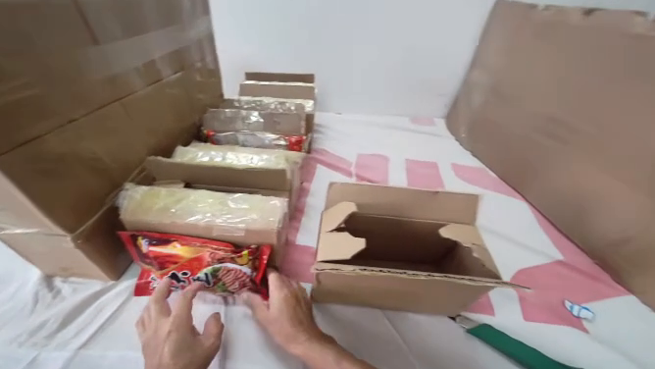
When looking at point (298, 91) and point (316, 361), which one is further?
point (298, 91)

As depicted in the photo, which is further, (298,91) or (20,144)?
(298,91)

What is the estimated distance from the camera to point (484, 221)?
617mm

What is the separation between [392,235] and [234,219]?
212 mm

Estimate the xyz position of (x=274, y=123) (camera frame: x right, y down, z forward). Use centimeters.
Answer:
(-11.1, -16.4, 65.3)

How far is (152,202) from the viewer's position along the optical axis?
39.8 cm

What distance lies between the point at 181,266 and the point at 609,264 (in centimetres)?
67.6

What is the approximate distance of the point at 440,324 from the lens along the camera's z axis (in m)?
0.41

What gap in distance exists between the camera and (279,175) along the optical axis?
44.4 centimetres

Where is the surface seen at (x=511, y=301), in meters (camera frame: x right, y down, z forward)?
(0.276, 0.233, 0.459)

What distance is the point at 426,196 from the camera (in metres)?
0.43

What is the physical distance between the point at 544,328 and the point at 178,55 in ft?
2.65

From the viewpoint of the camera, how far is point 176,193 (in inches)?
15.91

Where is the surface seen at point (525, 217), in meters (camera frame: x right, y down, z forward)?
(0.393, 0.090, 0.639)

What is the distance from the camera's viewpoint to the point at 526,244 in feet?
1.89

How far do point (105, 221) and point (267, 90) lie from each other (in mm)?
622

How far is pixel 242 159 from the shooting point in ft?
1.73

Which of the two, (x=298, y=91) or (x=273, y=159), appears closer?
(x=273, y=159)

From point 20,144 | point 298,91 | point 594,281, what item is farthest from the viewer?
point 298,91

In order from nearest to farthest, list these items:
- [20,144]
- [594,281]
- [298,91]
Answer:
[20,144] → [594,281] → [298,91]

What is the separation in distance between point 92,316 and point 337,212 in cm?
39.0

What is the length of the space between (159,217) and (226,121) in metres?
0.35

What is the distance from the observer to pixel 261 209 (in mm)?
392
